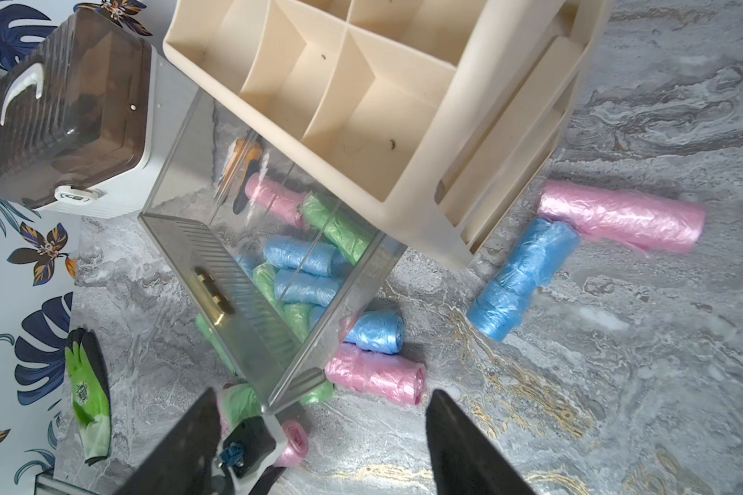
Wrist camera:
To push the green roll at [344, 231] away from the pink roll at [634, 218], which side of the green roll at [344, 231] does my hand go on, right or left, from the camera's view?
right
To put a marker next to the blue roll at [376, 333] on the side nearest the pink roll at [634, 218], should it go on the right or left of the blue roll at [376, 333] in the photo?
right
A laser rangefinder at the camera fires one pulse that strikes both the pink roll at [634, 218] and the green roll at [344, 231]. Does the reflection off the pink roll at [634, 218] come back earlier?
yes
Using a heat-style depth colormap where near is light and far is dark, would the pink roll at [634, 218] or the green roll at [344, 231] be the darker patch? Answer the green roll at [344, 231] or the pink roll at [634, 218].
the green roll
